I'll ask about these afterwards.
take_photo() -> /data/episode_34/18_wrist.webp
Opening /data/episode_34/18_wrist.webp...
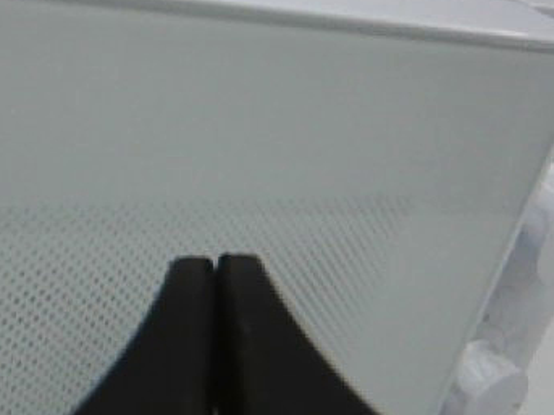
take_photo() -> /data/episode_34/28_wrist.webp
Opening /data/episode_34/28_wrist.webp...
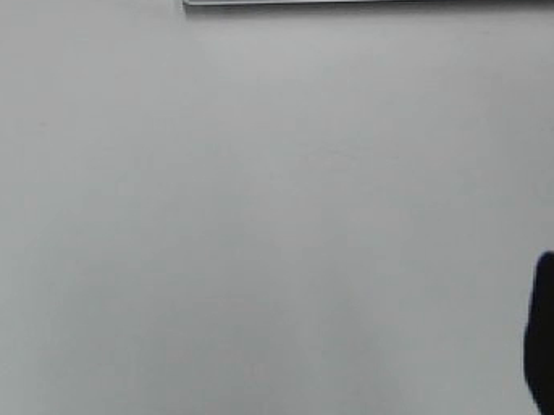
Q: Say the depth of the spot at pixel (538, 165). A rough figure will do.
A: I'd estimate 468 millimeters.
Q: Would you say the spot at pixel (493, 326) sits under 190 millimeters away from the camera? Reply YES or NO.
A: NO
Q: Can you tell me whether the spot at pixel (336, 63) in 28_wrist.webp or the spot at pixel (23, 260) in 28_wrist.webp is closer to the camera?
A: The spot at pixel (23, 260) in 28_wrist.webp.
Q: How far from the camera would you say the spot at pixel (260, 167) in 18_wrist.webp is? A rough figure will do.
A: The camera is 155 millimeters from the spot at pixel (260, 167) in 18_wrist.webp.
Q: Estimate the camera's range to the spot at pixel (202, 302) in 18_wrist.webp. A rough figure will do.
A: Looks like 102 millimeters.
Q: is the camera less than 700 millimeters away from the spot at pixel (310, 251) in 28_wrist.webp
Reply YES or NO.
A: YES
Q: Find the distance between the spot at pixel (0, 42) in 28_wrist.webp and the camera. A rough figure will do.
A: I'd estimate 491 millimeters.
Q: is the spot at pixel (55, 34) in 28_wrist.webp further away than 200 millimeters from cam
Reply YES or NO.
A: YES
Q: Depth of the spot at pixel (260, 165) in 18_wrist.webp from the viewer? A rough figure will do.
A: Maybe 155 millimeters.
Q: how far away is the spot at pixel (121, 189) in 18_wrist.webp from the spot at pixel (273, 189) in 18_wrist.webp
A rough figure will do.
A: About 32 millimeters, straight-line.
